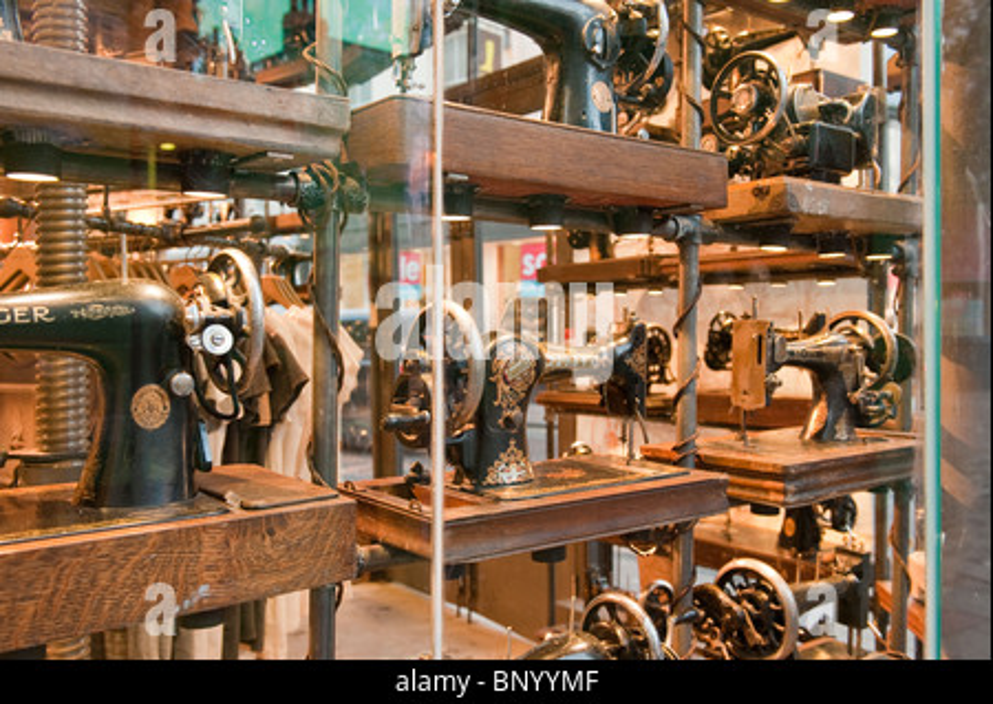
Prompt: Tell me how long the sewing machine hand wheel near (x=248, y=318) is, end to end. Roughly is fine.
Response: roughly 16 cm

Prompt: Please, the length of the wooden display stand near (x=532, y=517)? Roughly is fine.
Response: roughly 44 cm

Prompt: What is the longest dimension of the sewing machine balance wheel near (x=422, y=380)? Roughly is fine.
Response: roughly 17 cm

